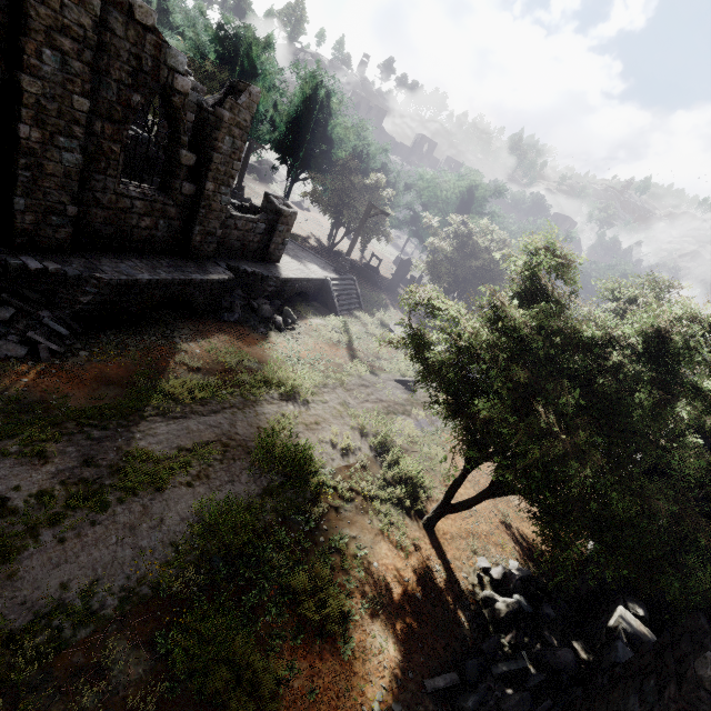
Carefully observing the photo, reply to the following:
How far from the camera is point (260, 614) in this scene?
19.6ft

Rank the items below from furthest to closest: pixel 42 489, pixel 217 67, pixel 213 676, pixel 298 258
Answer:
pixel 217 67 → pixel 298 258 → pixel 42 489 → pixel 213 676

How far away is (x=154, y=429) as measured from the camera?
8.08 m

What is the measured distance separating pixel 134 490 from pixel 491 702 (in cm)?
745

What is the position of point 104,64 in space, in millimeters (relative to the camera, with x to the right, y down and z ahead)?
(-6227, -7221, 8836)

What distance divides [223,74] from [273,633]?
35447 mm

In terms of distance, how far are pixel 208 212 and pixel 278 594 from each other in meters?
12.8

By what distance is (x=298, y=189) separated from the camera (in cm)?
5969

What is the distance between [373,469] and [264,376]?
15.5 feet

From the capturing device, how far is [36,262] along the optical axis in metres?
9.09

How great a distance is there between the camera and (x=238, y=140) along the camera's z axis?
42.1ft

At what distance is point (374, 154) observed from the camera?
36.3 metres

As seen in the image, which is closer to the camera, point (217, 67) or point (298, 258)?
point (298, 258)

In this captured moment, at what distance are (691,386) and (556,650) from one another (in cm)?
598

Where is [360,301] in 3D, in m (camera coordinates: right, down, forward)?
(0.34, -3.66, 24.16)

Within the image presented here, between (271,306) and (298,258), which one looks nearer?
(271,306)

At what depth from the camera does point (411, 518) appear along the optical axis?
31.8 ft

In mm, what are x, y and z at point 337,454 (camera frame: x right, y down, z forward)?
(-537, 2915, 10422)

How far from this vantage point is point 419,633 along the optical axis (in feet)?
22.9

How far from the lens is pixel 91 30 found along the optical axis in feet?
26.4

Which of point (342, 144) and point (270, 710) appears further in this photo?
point (342, 144)

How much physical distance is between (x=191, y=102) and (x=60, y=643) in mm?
22215

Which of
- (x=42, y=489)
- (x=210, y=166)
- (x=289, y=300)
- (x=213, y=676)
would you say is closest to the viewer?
(x=213, y=676)
